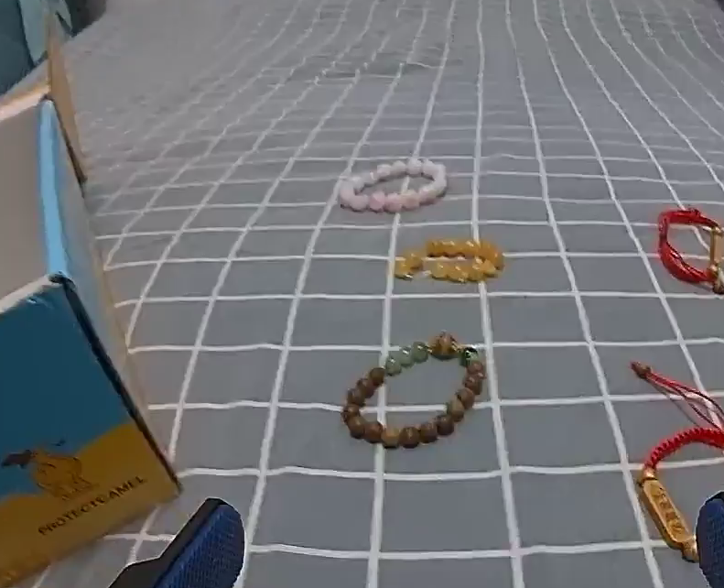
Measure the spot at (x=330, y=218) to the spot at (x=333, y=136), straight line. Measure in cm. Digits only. 15.8
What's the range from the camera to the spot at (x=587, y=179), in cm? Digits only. 39.2
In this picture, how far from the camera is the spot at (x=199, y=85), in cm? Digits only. 72.6
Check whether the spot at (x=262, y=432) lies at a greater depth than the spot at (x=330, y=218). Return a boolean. False
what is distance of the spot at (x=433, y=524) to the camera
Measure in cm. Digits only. 19.2
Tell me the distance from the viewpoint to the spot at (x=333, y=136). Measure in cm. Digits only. 50.1
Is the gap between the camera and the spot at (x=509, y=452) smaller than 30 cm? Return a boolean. True
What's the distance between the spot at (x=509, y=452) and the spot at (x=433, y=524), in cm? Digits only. 4.5
